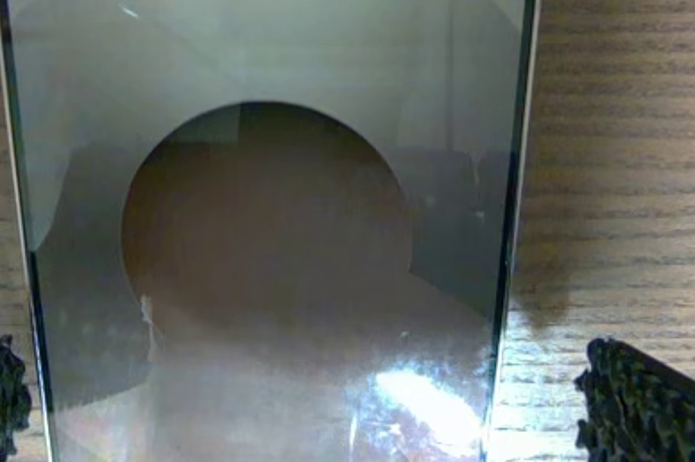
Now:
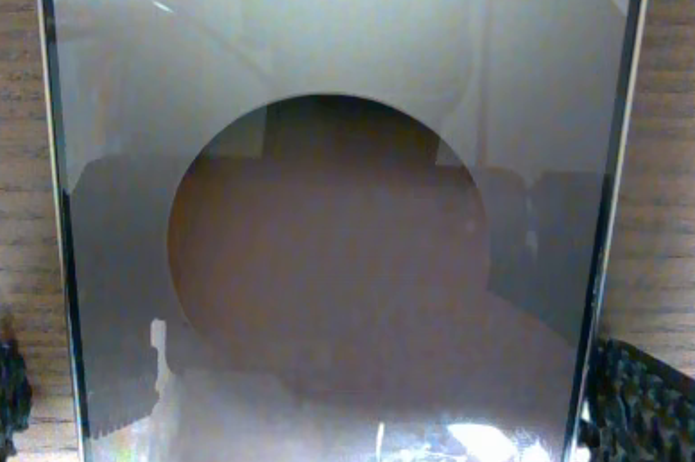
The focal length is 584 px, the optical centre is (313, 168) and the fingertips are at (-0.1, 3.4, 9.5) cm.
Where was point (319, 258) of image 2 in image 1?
[262, 247]
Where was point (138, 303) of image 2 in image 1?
[99, 292]
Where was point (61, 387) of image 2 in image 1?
[30, 377]
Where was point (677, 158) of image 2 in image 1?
[580, 152]
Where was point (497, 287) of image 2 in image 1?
[418, 270]
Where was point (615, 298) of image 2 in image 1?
[529, 278]
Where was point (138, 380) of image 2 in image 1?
[100, 367]
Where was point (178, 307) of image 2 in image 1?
[132, 298]
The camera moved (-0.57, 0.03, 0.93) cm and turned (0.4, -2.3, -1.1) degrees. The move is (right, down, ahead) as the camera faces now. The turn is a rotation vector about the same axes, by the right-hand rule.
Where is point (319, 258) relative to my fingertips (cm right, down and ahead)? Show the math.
In image 1: (262, 247)
Lens distortion: small
With the camera's turn undone = (262, 247) rotated by (-0.4, 2.3, 1.1) degrees = (284, 250)
Disparity in x = 284 - 319 = -35 px
Pixels from centre = 284 - 313 = -29 px
Depth = (focal length * move right - pixels from centre * move ahead) / disparity = (584 * (-0.57) - (-29) * 0.93) / (-35) = (-332.88 - (-26.97)) / (-35) = -305.91 / (-35) = 8.7 cm
Right of the camera = (x - centre x) * depth / focal length = (319 - 313) * 8.7 / 584 = 0.1 cm
Down from the camera = (y - centre y) * depth / focal length = (258 - 168) * 8.7 / 584 = 1.3 cm
Offset = (right, down, depth) - fingertips = (0.1, 1.3, 8.7) - (-0.1, 3.4, 9.5) = (0.2, -2.1, -0.8) cm
Between the fingers? no
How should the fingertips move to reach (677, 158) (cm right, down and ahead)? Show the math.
In image 1: (580, 152)
Lens distortion: small
With the camera's turn undone = (580, 152) rotated by (-0.4, 2.3, 1.1) degrees = (609, 161)
Disparity in x = 609 - 677 = -68 px
Pixels from centre = 609 - 313 = 296 px
Depth = (focal length * move right - pixels from centre * move ahead) / disparity = (584 * (-0.57) - 296 * 0.93) / (-68) = (-332.88 - 275.28) / (-68) = -608.16 / (-68) = 8.9 cm
Right of the camera = (x - centre x) * depth / focal length = (677 - 313) * 8.9 / 584 = 5.5 cm
Down from the camera = (y - centre y) * depth / focal length = (158 - 168) * 8.9 / 584 = -0.2 cm
Offset = (right, down, depth) - fingertips = (5.5, -0.2, 8.9) - (-0.1, 3.4, 9.5) = (5.6, -3.6, -0.6) cm
Between the fingers? no
